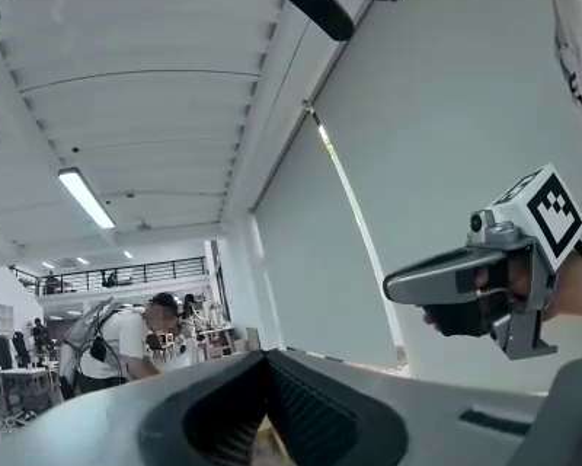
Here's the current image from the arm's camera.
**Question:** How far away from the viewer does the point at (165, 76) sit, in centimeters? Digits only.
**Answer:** 124.9

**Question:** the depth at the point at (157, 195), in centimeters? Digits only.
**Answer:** 254.1

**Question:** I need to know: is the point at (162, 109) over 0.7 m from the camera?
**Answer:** Yep.

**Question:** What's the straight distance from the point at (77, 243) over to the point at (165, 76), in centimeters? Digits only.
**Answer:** 336.8

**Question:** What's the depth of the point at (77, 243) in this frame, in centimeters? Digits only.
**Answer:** 270.9

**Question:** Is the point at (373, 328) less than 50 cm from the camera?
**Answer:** Nope.

